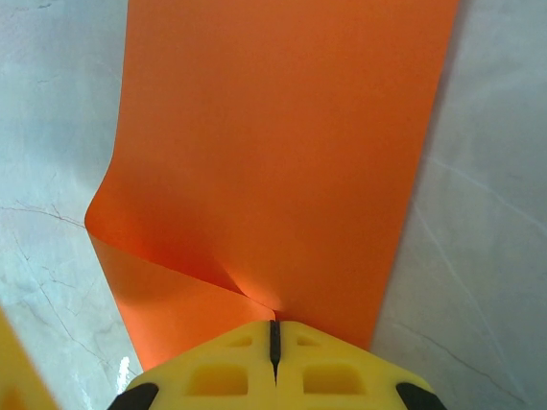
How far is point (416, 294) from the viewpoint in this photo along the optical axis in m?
0.075

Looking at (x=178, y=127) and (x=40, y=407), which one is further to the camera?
(x=178, y=127)

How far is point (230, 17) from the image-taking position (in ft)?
0.300

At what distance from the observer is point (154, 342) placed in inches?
4.67

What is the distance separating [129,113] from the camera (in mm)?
117

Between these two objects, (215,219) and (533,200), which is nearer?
(533,200)

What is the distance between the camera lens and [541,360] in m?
0.065

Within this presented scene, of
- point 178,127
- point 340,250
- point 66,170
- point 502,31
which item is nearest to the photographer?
point 502,31

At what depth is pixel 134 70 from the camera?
0.372 feet

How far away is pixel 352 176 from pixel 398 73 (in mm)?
22

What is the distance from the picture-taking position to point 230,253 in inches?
3.93

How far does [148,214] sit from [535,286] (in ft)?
0.323

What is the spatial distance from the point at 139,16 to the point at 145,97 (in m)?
0.023

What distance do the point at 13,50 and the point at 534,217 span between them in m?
0.190

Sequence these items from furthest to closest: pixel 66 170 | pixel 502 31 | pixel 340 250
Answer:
pixel 66 170 → pixel 340 250 → pixel 502 31

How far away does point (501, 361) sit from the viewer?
68mm

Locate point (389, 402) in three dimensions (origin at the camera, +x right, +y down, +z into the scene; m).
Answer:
(0.018, 0.030, 0.057)

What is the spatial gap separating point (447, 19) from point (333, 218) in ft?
0.142

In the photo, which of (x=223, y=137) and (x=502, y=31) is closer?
(x=502, y=31)

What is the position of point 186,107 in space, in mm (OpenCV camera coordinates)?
(-24, -27, 103)

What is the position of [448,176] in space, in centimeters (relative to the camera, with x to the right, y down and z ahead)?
(3.2, -0.5, 6.9)

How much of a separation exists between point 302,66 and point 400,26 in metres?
0.022

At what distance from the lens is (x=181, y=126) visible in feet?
0.343
